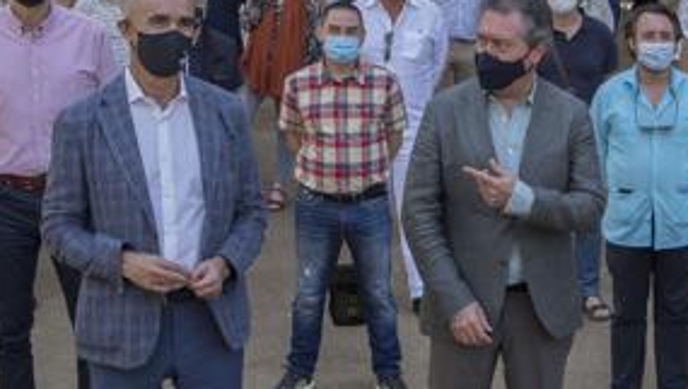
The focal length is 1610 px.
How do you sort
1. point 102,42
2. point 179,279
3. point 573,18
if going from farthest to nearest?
point 573,18
point 102,42
point 179,279

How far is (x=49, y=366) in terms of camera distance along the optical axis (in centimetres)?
757

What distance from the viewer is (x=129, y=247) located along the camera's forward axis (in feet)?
14.4

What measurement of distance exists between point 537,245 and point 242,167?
2.84ft

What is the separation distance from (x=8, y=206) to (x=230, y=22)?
20.6 ft

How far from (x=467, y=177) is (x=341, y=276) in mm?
2917

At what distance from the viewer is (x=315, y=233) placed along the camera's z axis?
23.0ft

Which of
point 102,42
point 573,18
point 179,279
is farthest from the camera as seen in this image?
point 573,18

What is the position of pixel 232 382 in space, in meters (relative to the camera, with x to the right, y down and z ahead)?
(-0.31, 0.53, 4.49)

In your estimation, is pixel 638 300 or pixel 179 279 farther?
pixel 638 300

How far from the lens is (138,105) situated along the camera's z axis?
176 inches

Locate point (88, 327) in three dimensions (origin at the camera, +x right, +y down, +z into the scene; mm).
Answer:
(-694, 361, 4391)

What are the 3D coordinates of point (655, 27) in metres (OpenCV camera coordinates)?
(1.31, -0.70, 6.73)

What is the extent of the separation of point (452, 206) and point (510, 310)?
34 cm

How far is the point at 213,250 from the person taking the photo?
449cm

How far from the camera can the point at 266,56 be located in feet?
34.7

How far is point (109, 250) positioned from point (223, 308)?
0.35 m

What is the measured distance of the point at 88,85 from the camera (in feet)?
19.6

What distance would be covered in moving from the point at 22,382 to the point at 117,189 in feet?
6.17

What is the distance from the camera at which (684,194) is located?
21.8ft

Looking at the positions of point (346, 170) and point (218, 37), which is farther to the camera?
point (218, 37)

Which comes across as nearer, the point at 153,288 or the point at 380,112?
the point at 153,288

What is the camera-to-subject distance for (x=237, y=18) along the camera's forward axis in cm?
1217
